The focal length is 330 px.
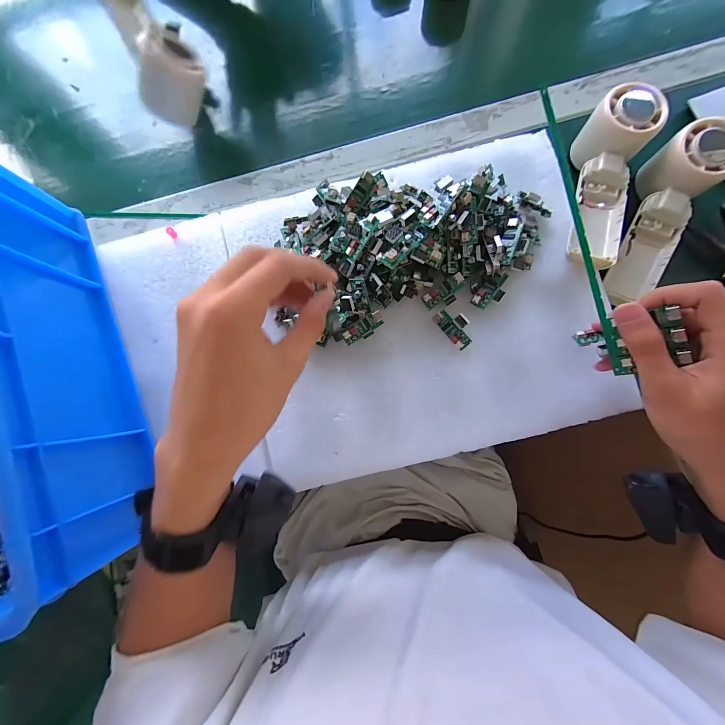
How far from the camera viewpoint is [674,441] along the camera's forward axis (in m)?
0.225

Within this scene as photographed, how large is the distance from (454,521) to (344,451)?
193 millimetres

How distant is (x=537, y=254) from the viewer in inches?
11.91

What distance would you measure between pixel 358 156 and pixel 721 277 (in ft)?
1.242

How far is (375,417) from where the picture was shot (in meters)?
0.301

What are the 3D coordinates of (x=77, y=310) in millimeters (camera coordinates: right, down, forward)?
(-255, -47, 294)

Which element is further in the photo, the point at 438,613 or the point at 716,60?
the point at 716,60

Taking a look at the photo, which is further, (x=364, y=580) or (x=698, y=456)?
(x=364, y=580)

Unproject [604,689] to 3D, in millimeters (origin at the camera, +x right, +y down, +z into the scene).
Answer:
(134, 181, 182)

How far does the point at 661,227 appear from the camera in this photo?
0.309 m

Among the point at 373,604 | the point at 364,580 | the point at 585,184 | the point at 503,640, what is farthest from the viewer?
the point at 585,184

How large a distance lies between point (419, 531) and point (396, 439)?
5.67 inches

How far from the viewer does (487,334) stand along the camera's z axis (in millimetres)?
293

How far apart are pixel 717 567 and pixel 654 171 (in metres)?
0.350

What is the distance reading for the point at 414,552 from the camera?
319 mm

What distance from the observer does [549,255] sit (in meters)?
0.301

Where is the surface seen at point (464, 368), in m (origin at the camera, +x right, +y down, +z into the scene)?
(0.091, 0.006, 0.294)

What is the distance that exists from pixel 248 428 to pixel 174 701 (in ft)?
0.546

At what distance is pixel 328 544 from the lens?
1.260 ft

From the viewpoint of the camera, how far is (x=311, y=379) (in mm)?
297

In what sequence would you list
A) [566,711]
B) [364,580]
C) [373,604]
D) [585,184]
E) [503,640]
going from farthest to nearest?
[585,184]
[364,580]
[373,604]
[503,640]
[566,711]

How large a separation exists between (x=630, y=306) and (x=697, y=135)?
0.636 ft
